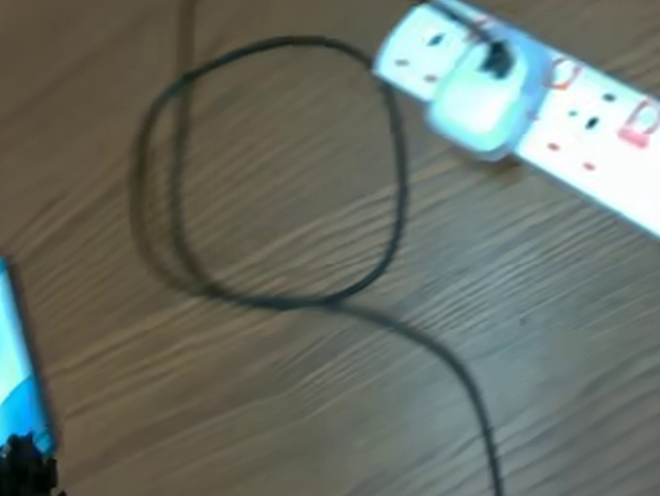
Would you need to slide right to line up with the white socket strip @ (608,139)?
Yes

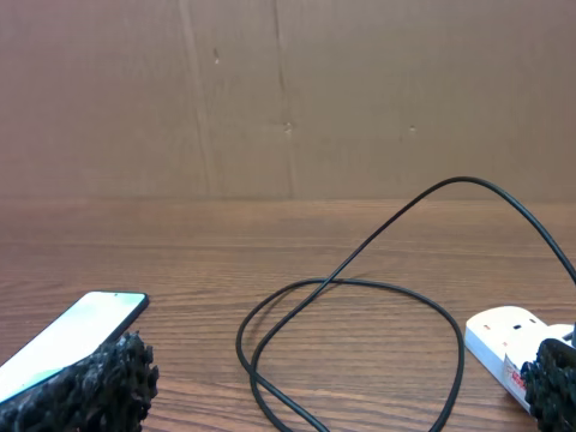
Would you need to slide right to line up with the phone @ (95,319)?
No

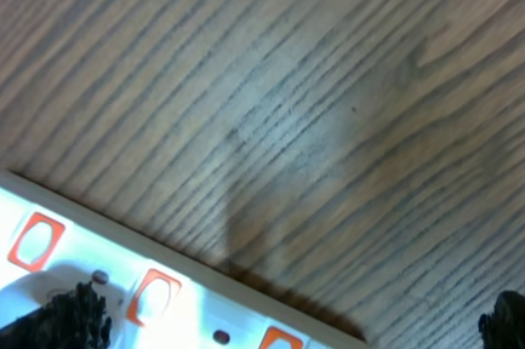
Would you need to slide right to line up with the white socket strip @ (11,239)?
No

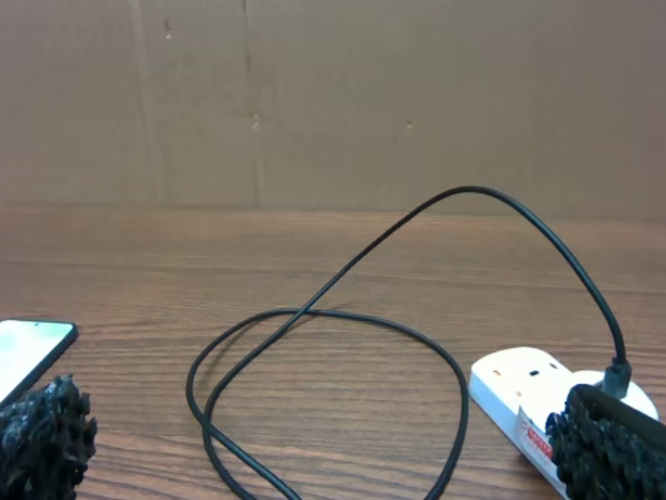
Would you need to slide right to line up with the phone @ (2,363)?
No

